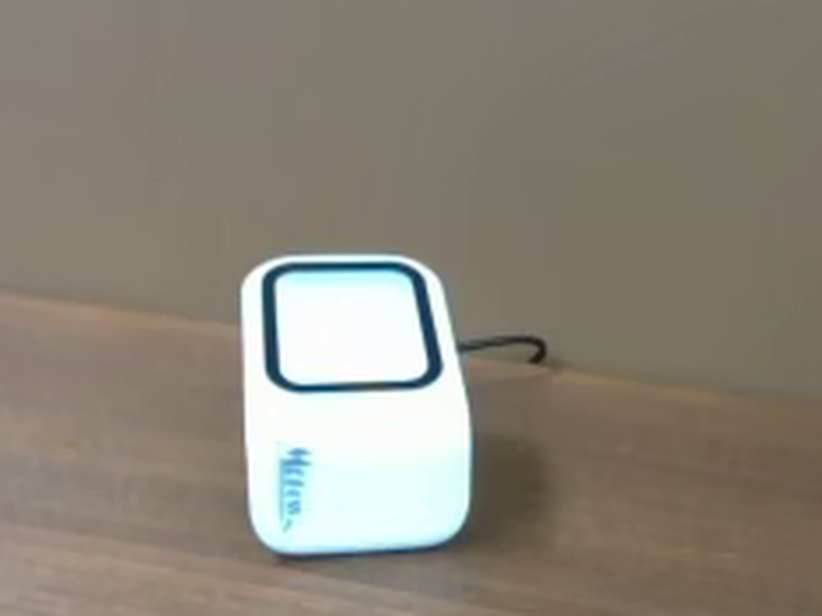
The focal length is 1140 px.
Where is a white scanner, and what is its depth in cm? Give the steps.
Pixel: (358, 404)
Edge pixels: (248, 407), (468, 400)
Apparent size = √((468 - 248)² + (407 - 400)²) = 220 px
True size ≈ 8.7 cm
Depth = focal length × true size / apparent size = 1140 × 8.7 / 220 = 45.1 cm
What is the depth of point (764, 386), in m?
0.63
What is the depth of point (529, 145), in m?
0.60
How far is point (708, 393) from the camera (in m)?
0.62
